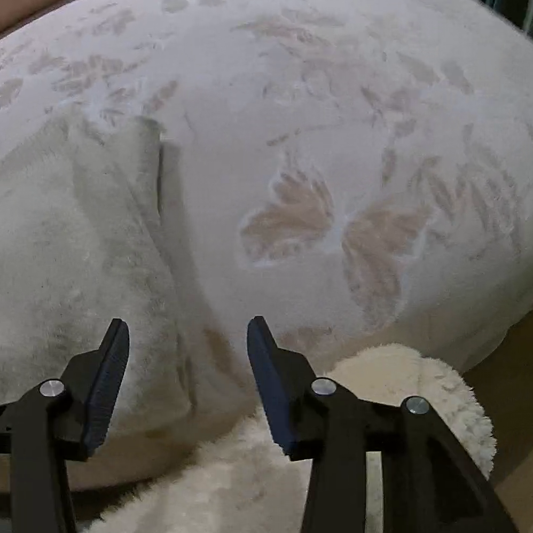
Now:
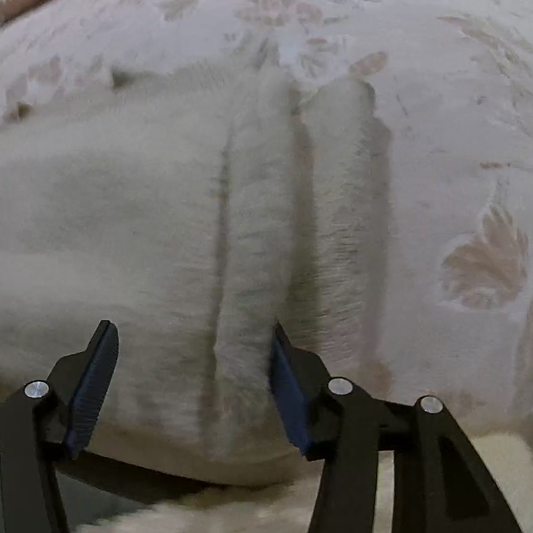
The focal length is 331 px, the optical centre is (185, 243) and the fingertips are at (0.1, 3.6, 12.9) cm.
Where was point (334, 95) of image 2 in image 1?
[120, 139]
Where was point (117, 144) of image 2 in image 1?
out of view
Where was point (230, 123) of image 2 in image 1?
[56, 186]
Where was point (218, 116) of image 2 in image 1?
[45, 183]
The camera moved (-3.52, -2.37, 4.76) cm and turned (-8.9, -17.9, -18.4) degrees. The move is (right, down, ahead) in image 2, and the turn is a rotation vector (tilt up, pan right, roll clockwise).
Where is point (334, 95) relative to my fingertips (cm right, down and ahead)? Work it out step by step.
In image 1: (120, 139)
Lens distortion: too large to triangulate
Depth ≈ 16.8 cm
Right of the camera ≈ 8.8 cm
Down from the camera ≈ -8.8 cm
From the fingertips = (right, down, depth) − fingertips = (8.8, -8.8, 16.8) − (0.1, 3.6, 12.9) = (8.7, -12.4, 3.9) cm
Would the fingertips close on that exact spot? no
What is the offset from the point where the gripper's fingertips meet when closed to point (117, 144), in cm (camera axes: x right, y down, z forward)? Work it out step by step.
In image 1: out of view, so can't triangulate
Depth ≈ 20.3 cm
Right of the camera ≈ -4.4 cm
Down from the camera ≈ -6.4 cm
From the fingertips = (right, down, depth) − fingertips = (-4.4, -6.4, 20.3) − (0.1, 3.6, 12.9) = (-4.5, -10.0, 7.4) cm
Would the fingertips close on that exact spot? no
